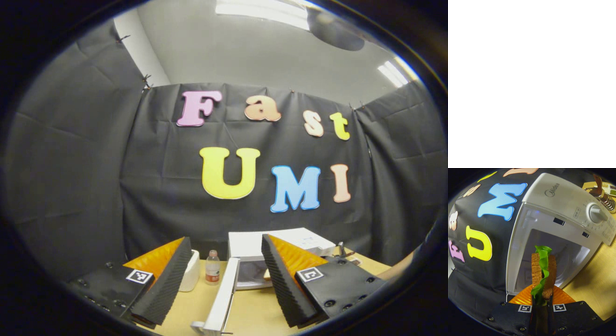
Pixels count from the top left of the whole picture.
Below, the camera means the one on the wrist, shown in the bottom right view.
How far is it from the microwave oven at pixel x=564, y=203 over to the point at x=575, y=299, in inches?
=> ~13.7 inches
How far apart are the point at x=528, y=224 and the point at x=526, y=210 in real space, point to point, in inches?
=> Looks like 1.1 inches.
So how far away from us is the point at x=600, y=279 in this picture, in inches?
=> Depth: 5.6 inches.
How far off is the point at x=582, y=205 from whoever took this picture, in inches?
=> Its depth is about 2.8 inches.
The point at x=495, y=212 — depth, in inches?
=> Approximately 15.1 inches.
When you look at this photo, can you tell me which of the two, the point at x=574, y=296 or the point at x=528, y=224, is positioned farther away from the camera that took it?
=> The point at x=574, y=296 is the more distant one.
